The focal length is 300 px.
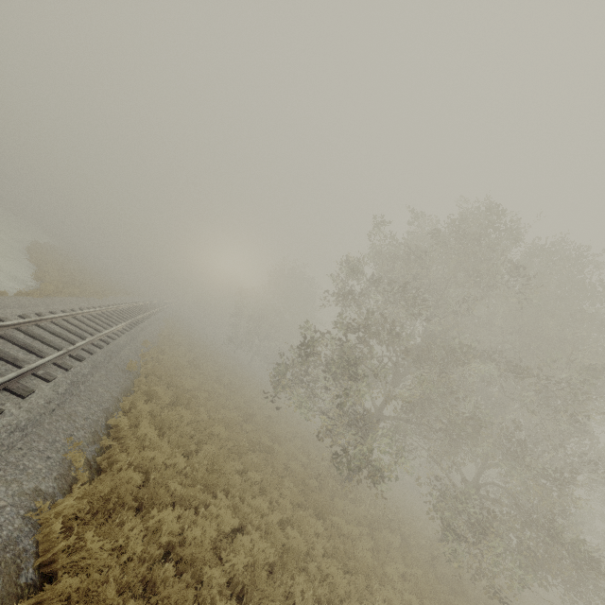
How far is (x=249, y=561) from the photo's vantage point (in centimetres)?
651

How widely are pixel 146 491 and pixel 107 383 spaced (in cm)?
449

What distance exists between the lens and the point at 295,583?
652 centimetres

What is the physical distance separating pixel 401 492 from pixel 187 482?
20.8 metres

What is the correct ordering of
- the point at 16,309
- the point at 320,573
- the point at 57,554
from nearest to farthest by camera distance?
the point at 57,554 < the point at 320,573 < the point at 16,309

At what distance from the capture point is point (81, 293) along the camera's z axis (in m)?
20.5

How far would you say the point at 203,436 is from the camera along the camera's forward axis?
10.7 meters

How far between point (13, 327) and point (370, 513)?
14807 mm

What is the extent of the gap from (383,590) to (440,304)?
11.5 meters

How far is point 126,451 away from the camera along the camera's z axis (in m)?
7.67

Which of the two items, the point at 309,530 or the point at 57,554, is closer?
the point at 57,554

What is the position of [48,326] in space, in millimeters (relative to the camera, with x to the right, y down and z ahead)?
(-8876, 843, 10578)

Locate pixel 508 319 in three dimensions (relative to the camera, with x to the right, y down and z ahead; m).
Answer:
(12.23, 1.04, 18.00)

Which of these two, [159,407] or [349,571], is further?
[159,407]

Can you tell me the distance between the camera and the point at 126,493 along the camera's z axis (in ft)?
20.0

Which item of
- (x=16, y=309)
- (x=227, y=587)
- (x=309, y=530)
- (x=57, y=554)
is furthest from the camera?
(x=16, y=309)

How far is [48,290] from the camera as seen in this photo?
50.4ft

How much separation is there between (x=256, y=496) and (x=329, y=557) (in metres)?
2.74

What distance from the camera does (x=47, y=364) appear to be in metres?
7.95

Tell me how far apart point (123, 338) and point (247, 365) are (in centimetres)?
2986

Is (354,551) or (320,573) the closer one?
(320,573)
